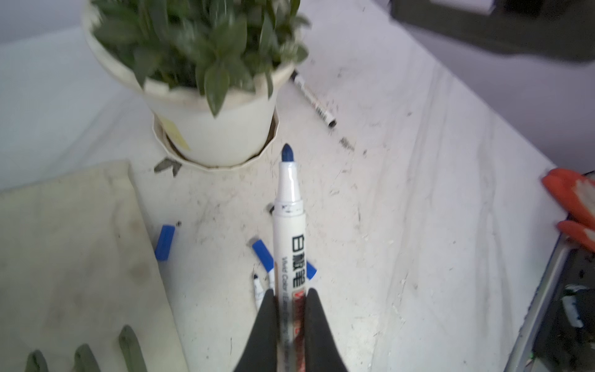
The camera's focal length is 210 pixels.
**Question:** Which is closer to the camera if you compare point 130,148 and point 130,339?
**Answer:** point 130,339

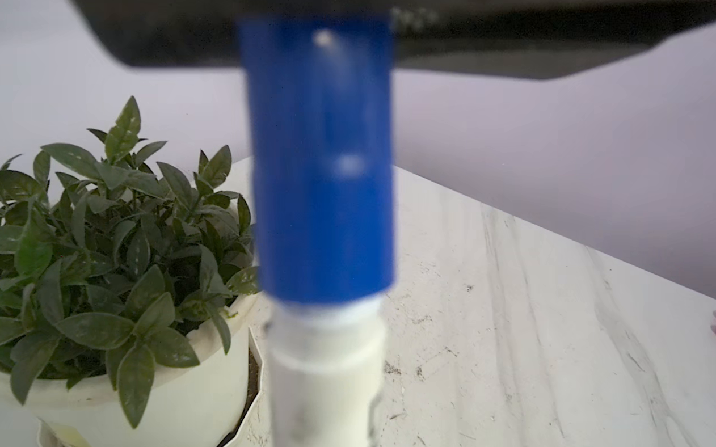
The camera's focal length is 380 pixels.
**Question:** Which is closer to the camera if you compare point 609,218 and point 3,136?
**Answer:** point 3,136

